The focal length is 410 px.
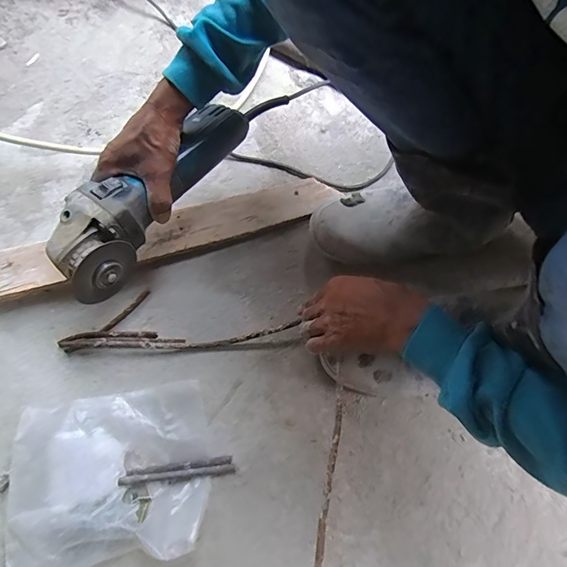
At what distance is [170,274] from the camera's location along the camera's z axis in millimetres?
530

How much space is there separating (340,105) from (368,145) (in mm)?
86

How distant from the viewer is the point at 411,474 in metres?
0.475

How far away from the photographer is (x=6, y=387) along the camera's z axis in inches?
18.52

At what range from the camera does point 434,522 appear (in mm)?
462

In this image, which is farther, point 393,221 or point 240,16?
point 393,221

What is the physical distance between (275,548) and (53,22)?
2.743ft

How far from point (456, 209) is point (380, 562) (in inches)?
14.78

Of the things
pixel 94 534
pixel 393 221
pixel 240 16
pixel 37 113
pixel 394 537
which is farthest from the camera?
pixel 37 113

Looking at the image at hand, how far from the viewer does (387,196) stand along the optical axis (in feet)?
1.768

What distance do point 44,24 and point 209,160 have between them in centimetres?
46.7

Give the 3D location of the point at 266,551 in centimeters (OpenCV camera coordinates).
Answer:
(-1.8, 27.5, 44.1)

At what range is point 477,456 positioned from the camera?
0.480 meters

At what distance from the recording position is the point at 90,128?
0.590 m

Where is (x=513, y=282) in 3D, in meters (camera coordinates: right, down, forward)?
(0.309, -0.003, 0.558)

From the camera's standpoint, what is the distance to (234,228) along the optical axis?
0.539m

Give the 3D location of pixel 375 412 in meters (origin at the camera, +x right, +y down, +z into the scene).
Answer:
(0.107, 0.149, 0.493)

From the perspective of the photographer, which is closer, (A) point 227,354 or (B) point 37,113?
(A) point 227,354

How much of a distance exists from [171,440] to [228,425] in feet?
0.210

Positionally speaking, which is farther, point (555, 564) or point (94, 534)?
point (555, 564)

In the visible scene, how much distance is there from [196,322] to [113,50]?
0.483 metres

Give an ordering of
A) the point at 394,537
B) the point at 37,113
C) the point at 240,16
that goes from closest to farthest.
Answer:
the point at 240,16 → the point at 394,537 → the point at 37,113

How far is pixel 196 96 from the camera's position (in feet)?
1.312
